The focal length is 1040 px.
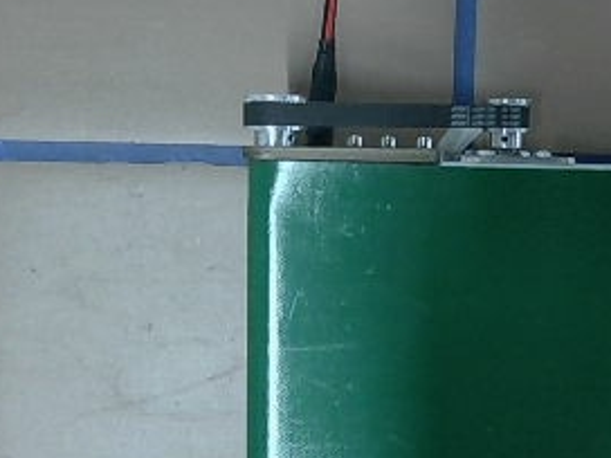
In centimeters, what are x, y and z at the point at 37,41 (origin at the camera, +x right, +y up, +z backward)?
(-12.7, 8.9, -50.3)

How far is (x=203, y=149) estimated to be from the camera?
0.50m

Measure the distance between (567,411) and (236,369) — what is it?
16.5 cm

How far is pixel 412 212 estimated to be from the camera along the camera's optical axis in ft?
1.41

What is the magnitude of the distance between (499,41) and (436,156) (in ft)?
0.31

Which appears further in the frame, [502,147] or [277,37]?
[277,37]

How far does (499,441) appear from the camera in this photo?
17.09 inches

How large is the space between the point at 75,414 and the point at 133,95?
160mm

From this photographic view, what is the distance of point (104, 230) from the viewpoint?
0.51 meters

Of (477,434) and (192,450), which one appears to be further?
(192,450)

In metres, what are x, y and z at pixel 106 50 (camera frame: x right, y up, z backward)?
(-0.094, 0.085, -0.501)

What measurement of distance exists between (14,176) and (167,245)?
81 millimetres

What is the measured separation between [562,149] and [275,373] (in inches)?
6.91

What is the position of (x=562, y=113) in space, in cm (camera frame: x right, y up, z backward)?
(12.2, 5.5, -49.0)

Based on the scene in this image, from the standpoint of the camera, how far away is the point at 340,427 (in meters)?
0.44

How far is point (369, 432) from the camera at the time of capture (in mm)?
438

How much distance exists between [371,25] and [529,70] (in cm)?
7.7

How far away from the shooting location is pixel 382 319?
434 millimetres

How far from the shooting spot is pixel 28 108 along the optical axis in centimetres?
50.7

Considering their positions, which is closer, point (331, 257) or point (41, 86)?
point (331, 257)

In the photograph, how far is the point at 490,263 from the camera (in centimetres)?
42.9
